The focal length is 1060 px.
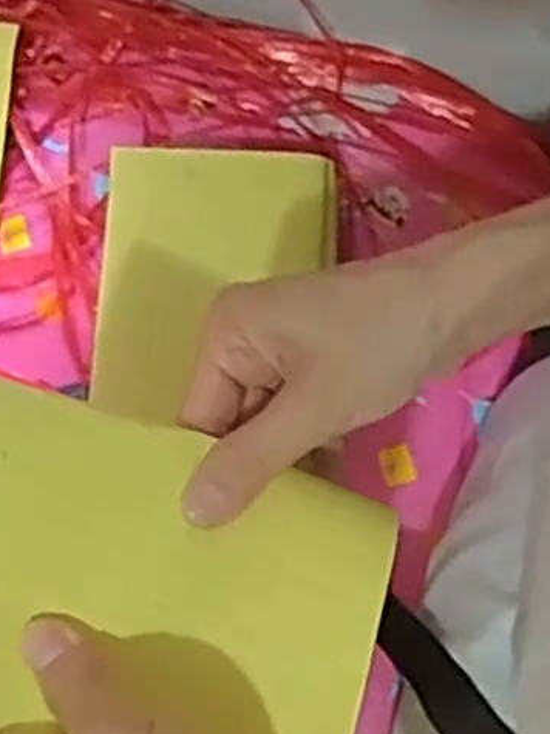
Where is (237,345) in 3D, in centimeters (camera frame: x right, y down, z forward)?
(-1.3, -0.7, 36.5)

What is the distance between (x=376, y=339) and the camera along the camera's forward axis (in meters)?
0.346

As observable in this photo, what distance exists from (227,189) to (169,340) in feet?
0.282

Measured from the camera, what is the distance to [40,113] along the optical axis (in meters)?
0.635

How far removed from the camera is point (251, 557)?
0.356 metres

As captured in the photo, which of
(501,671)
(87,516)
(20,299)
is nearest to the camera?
(87,516)

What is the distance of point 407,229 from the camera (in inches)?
24.21

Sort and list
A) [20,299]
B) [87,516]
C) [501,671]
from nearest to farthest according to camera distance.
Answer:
[87,516], [501,671], [20,299]

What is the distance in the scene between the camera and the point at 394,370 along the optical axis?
0.347 meters

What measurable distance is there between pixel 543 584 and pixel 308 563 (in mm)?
86

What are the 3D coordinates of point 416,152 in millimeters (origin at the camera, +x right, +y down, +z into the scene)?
(82, -124, 620)

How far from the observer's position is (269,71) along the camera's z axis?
62.2 cm

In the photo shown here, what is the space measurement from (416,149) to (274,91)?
0.089 m

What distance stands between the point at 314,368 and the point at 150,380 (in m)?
0.236

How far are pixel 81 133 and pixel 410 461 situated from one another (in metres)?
0.271

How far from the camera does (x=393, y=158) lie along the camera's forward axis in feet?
2.033

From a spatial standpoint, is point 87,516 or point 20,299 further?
point 20,299

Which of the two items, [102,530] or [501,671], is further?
[501,671]

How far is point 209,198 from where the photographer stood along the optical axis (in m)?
0.569

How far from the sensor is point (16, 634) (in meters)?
0.343

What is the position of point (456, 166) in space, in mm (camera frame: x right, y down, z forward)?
(105, -116, 618)

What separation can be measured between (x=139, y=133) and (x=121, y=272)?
10.4 centimetres
